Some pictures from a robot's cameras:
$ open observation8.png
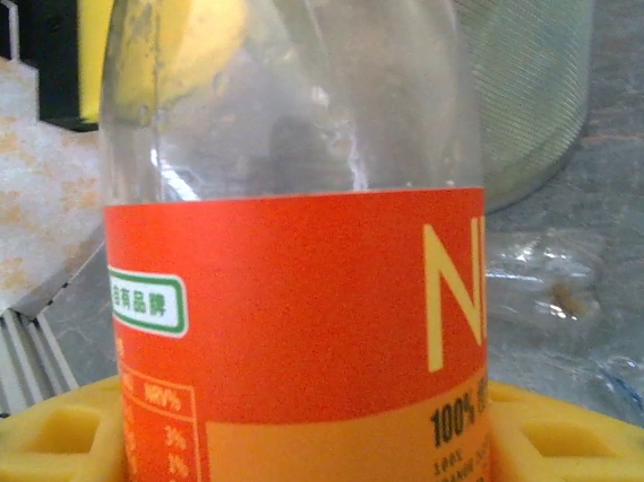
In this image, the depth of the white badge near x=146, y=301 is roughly 5.5 cm.
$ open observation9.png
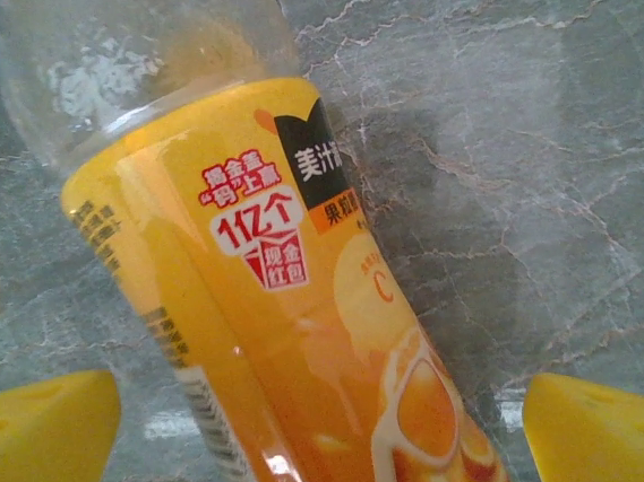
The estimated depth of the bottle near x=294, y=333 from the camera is 8.3 cm.
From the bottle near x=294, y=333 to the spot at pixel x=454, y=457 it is 4.4 cm.
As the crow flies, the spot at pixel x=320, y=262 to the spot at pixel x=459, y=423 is 5.0 cm.
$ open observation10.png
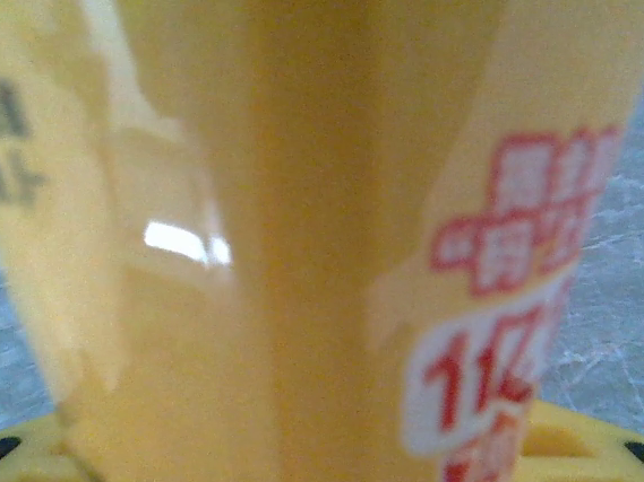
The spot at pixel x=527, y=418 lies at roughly 7.1 cm from the camera.
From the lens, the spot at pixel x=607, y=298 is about 12.6 cm away.
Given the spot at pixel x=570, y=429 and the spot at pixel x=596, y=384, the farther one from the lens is the spot at pixel x=596, y=384.
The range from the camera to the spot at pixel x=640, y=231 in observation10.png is 12.2 cm.
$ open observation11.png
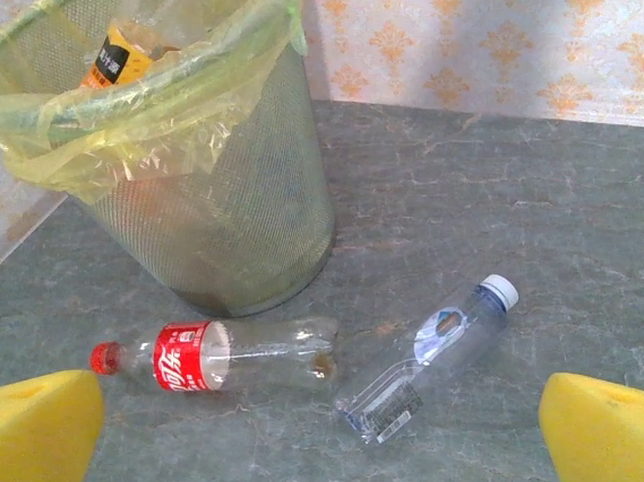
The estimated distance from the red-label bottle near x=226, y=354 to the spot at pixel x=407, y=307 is 17.6 cm.
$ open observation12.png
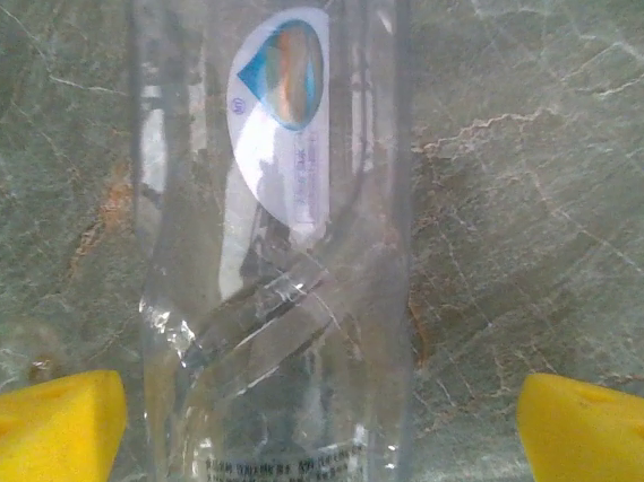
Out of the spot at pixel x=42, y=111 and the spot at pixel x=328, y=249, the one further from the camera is the spot at pixel x=42, y=111.
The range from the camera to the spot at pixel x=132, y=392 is 14.0 cm.
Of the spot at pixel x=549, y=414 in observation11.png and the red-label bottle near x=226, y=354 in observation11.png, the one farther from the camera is the red-label bottle near x=226, y=354 in observation11.png.
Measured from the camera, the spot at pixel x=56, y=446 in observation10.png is 6.3 cm away.
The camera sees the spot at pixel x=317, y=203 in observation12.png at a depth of 11.7 cm.
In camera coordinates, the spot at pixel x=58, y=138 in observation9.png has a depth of 8.9 cm.
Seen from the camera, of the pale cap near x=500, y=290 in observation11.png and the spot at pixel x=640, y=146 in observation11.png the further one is the spot at pixel x=640, y=146 in observation11.png.
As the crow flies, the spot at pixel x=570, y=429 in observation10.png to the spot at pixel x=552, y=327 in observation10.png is 6.7 cm.
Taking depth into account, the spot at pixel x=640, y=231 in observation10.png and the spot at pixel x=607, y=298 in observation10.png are 2.1 cm apart.
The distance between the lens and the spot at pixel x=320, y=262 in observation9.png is 8.6 cm.
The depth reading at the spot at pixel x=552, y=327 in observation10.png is 12.7 cm.
